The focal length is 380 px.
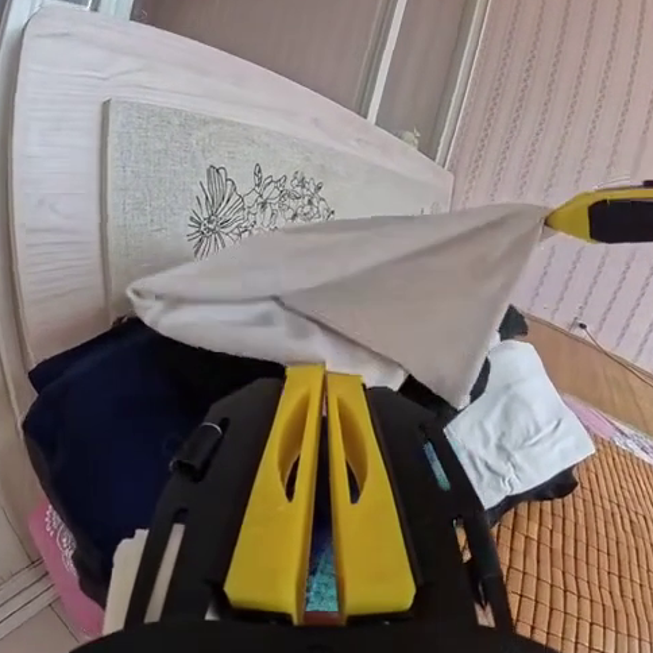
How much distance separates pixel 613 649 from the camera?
0.312 m

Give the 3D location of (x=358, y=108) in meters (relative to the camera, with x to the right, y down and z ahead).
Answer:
(0.097, -0.683, 1.086)

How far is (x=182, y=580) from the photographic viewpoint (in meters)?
0.056

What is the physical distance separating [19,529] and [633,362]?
101.55 inches

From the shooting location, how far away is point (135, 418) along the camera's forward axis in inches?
9.18

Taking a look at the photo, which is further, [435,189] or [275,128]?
[435,189]

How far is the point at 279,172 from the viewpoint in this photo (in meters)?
0.704

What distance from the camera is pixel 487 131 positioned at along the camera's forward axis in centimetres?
181.6

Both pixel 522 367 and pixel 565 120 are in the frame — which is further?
pixel 565 120

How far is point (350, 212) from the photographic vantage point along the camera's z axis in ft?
3.230

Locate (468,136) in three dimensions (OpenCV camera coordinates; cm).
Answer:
(77.2, -105.4, 187.5)

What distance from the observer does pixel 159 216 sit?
0.498 meters

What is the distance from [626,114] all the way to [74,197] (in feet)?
7.501

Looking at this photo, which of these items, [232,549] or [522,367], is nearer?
[232,549]

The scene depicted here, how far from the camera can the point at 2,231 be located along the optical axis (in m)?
0.377

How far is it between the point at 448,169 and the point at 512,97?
0.543 meters

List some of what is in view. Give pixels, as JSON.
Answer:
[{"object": "white long sleeve", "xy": [355, 298]}]

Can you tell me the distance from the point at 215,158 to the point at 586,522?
919mm
